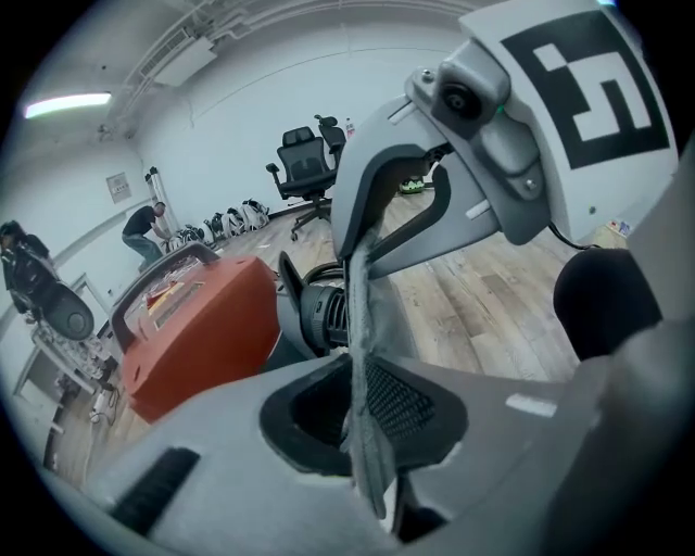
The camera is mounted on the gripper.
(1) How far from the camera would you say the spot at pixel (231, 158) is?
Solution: 1923 mm
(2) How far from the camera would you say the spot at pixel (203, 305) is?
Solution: 90 mm
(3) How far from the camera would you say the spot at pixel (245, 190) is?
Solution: 2246 mm
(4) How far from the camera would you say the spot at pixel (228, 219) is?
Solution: 2237 mm
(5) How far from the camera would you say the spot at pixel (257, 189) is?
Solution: 2250 mm
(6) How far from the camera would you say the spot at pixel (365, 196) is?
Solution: 98 mm
